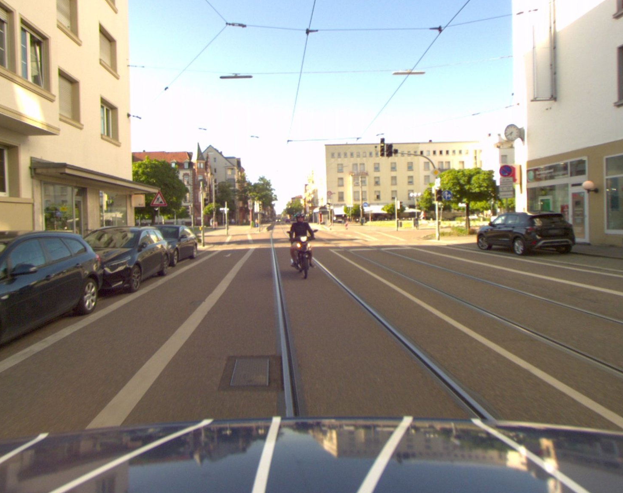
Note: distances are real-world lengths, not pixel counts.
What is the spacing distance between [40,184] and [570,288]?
14589 mm

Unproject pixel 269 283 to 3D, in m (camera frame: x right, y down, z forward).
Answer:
(-1.14, 0.93, 10.00)

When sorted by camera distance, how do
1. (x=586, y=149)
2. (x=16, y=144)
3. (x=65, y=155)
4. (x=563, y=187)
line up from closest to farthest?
1. (x=16, y=144)
2. (x=65, y=155)
3. (x=586, y=149)
4. (x=563, y=187)

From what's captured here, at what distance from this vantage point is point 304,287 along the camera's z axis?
31.3ft

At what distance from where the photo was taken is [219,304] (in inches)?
302

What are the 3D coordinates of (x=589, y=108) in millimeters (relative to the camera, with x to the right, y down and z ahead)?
(10903, -5497, 16148)

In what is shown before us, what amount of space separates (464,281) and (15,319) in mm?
9380

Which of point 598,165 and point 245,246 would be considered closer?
point 598,165

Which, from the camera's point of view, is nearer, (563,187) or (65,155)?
(65,155)

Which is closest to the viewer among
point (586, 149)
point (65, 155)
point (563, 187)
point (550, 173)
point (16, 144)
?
point (16, 144)

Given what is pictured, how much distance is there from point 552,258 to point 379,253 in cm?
619

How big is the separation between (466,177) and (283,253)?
49.8 ft

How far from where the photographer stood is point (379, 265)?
13.4 meters

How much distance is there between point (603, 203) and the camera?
52.1ft

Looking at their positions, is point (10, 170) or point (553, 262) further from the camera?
point (553, 262)

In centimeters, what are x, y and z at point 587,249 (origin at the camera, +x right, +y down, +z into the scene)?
(1051, 5, 1606)

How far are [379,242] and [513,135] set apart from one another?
8597 millimetres

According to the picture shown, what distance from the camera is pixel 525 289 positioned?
903 centimetres

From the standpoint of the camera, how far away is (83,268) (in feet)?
20.8

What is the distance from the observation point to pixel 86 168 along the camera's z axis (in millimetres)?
14431

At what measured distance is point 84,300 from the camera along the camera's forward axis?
6.34m

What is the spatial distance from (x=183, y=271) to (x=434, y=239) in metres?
16.7

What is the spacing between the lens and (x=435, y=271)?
12033 millimetres
